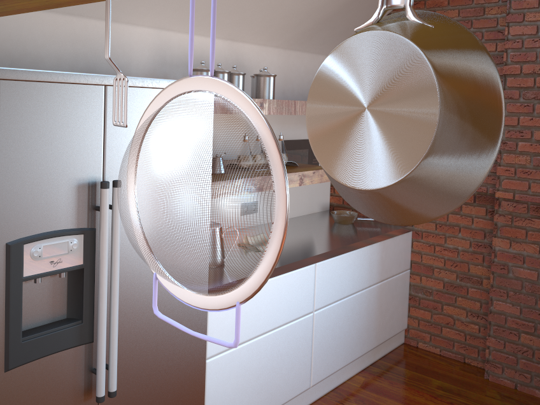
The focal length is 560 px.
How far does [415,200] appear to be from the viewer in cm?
45

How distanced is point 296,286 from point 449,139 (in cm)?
267

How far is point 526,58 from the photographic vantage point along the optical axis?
325 cm

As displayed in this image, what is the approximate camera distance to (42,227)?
1878 millimetres

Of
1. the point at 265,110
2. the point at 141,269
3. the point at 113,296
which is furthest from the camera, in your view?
the point at 265,110

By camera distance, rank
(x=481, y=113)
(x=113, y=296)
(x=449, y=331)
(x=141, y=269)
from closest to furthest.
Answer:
1. (x=481, y=113)
2. (x=113, y=296)
3. (x=141, y=269)
4. (x=449, y=331)

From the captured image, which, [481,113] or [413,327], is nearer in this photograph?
[481,113]

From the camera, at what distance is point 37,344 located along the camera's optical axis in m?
1.93

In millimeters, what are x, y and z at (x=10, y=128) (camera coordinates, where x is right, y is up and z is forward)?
(-807, 229, 1740)

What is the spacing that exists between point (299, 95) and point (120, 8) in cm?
163

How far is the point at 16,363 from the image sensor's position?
1882 millimetres

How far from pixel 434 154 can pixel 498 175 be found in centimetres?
332

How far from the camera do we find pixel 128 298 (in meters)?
2.19

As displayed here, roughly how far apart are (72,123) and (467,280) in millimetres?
2877

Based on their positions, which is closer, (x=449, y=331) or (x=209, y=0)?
(x=209, y=0)

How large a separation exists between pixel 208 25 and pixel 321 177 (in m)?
1.09

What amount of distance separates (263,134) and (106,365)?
181 centimetres

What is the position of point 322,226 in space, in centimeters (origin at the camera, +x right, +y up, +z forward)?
(36, -16, 387)

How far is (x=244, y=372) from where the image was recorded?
2808 millimetres

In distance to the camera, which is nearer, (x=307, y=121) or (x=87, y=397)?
(x=307, y=121)

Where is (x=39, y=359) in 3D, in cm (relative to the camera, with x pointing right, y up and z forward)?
(-77, -52, 195)

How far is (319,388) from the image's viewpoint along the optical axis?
3382 millimetres

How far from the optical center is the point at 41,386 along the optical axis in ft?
6.48
